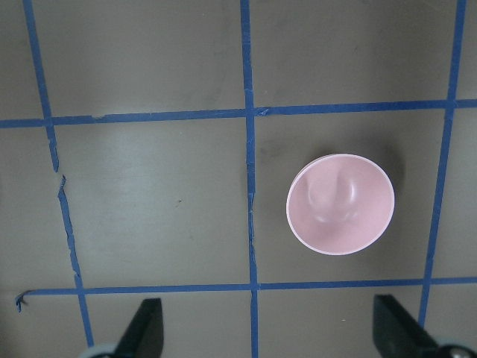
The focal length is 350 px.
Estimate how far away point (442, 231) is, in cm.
45.1
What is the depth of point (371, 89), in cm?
40.3
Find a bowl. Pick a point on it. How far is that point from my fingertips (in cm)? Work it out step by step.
Where the fingertips would meet: pixel (265, 304), depth ~ 16.0 cm
Bowl: pixel (340, 201), depth ~ 43.6 cm
Ahead = object depth - fingertip depth = 43.6 - 16.0 = 27.6 cm
Right of the fingertips ~ 11.5 cm
Down from the fingertips ~ -3.2 cm
Straight-line distance = sqrt(ahead**2 + right**2 + down**2) = sqrt(27.6**2 + 11.5**2 + (-3.2)**2) = 30.1 cm
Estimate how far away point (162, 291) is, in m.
0.482
